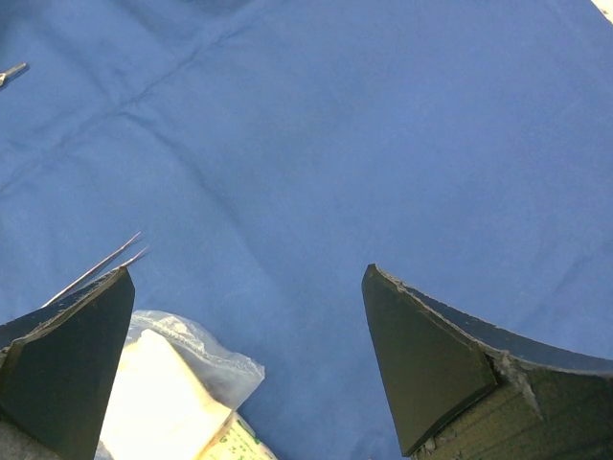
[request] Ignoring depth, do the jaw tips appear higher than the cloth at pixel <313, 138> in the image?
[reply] No.
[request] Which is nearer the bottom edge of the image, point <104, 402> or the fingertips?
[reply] Point <104, 402>.
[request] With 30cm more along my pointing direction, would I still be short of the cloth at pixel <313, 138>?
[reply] No.
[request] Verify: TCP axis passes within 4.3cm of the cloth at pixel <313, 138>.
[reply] No.
